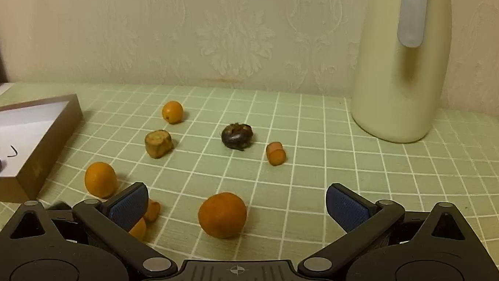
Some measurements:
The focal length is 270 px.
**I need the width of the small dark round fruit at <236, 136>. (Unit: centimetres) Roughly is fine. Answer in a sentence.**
The span of the small dark round fruit at <236, 136> from edge to edge is 4 centimetres.

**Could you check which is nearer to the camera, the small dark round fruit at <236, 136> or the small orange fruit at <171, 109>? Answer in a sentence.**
Comparing the small dark round fruit at <236, 136> with the small orange fruit at <171, 109>, the nearer to the camera is the small dark round fruit.

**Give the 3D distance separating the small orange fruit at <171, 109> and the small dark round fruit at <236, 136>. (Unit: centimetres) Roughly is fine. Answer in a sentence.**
The vector from the small orange fruit at <171, 109> to the small dark round fruit at <236, 136> has a length of 11 centimetres.

